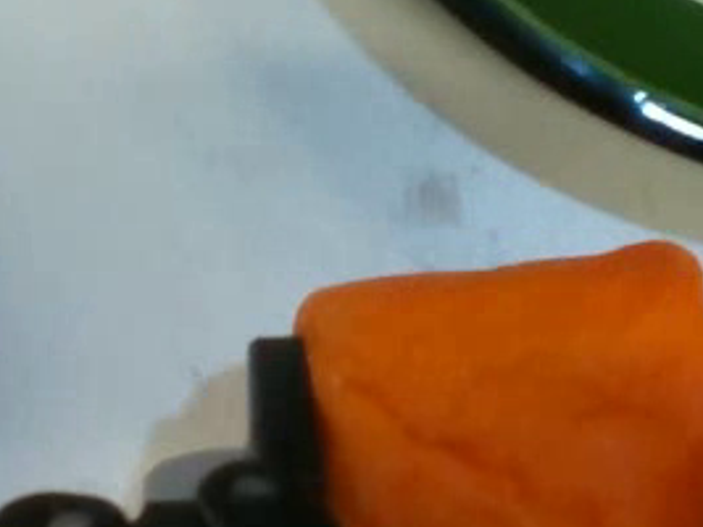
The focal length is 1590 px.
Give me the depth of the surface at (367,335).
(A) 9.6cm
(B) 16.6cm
B
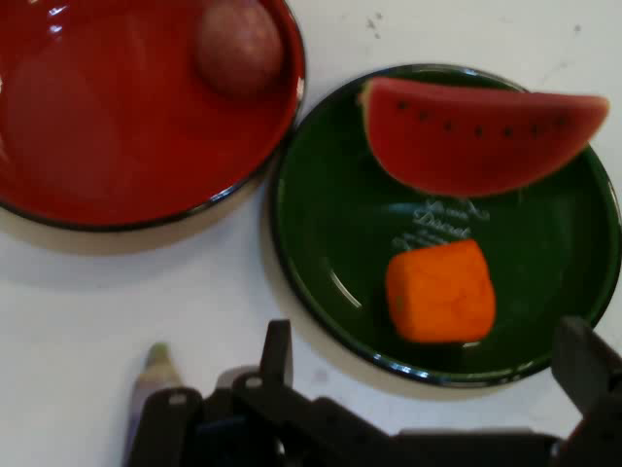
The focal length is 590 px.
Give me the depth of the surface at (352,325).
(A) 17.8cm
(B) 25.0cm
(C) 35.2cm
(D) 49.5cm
C
